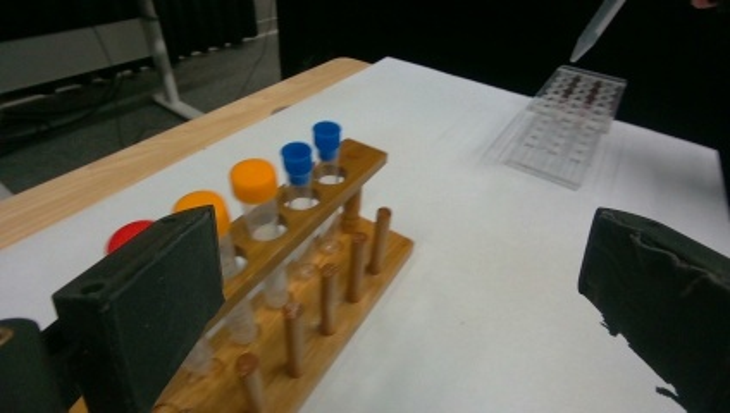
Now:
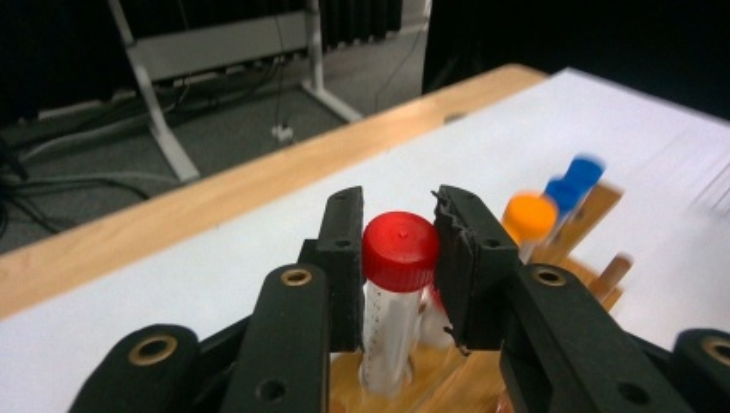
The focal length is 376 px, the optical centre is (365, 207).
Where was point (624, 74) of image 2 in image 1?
[451, 61]
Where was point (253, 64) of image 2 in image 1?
[91, 80]
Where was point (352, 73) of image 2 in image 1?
[210, 81]
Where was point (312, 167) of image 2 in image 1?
[121, 177]
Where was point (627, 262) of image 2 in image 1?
[388, 211]
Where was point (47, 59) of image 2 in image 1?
out of view
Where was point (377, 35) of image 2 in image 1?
[234, 40]
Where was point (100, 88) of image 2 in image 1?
out of view
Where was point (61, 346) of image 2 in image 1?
out of view
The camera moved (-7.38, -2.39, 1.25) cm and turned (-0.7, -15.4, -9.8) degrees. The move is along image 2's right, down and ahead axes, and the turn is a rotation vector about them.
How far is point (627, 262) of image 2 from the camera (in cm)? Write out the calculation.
Match in image 1: (388, 211)
Lens distortion: small
Corrected for the turn = (388, 211) rotated by (0.7, 15.4, 9.8) degrees = (493, 220)
Parallax in x = 493 - 627 = -134 px
Pixels from centre = 493 - 365 = 128 px
Depth = (focal length * move right - pixels from centre * move ahead) / parallax = (376 * (-7.38) - 128 * 1.25) / (-134) = (-2774.88 - 160) / (-134) = -2934.88 / (-134) = 21.9 cm
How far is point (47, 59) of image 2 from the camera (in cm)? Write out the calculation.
Match in image 1: out of view, so can't triangulate
Estimated depth ~ 155.5 cm
